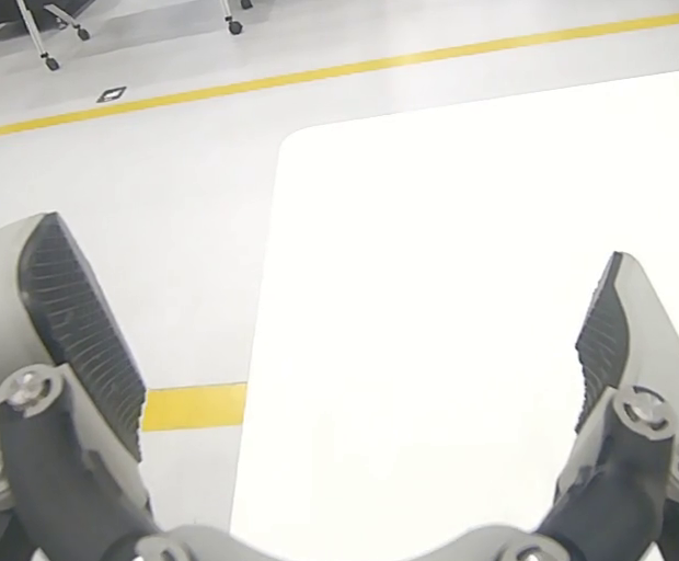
### The table at pixel 664,185: less than 0.9 metres from camera? Format: JSON
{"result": true}

### Which is at a greater distance from the camera, the spot at 106,180 or the spot at 360,2? Format: JSON
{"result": "spot at 360,2"}

### What's the depth to the spot at 565,53? Report lengths in metres. No need to be exact. Format: JSON
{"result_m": 1.9}

### Report the depth value at the spot at 413,102. Report lengths in metres. No need to be exact. Format: JSON
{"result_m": 1.9}

### Which is farther from the spot the photo was taken from, the spot at 58,68 or the spot at 675,23? Format: JSON
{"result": "spot at 58,68"}

